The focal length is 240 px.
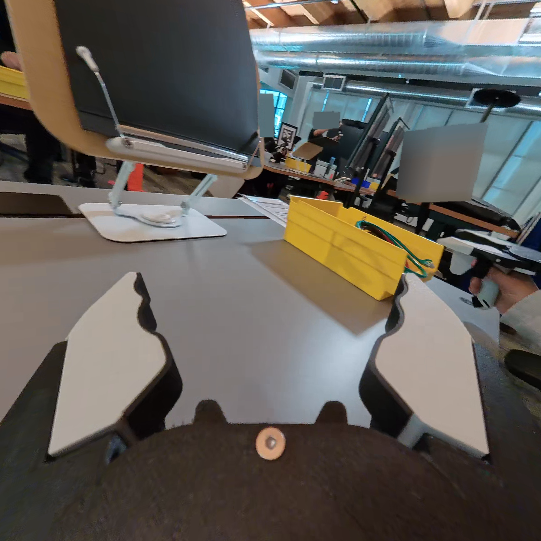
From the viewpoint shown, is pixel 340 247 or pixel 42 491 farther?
pixel 340 247

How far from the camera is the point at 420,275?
0.457 m

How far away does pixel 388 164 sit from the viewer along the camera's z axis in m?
1.537

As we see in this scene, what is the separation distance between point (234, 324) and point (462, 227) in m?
1.798

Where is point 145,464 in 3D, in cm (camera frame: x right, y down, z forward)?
(-2.4, 3.7, 4.6)

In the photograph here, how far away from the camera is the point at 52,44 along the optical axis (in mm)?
261

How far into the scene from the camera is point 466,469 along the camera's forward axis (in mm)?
47

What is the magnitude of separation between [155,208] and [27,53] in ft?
0.959

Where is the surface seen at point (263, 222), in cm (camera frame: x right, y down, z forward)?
(-1.9, -13.4, 68.3)

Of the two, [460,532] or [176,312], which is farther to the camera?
[176,312]

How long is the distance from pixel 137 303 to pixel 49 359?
2.9cm

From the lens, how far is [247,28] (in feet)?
1.471

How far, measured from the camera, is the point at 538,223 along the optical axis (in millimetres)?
1412

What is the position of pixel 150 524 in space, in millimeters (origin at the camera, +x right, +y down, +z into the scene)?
(-20, 42, 39)

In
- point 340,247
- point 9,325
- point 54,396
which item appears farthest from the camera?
point 340,247

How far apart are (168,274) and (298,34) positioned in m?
6.813

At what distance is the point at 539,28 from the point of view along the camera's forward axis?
301.7 centimetres

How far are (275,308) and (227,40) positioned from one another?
0.447m

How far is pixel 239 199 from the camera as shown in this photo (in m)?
0.831

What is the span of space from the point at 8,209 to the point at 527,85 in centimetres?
612.1

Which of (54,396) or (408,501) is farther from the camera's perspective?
(54,396)

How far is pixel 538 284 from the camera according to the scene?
4.904ft

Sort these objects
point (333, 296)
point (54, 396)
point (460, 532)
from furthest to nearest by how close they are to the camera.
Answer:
1. point (333, 296)
2. point (54, 396)
3. point (460, 532)
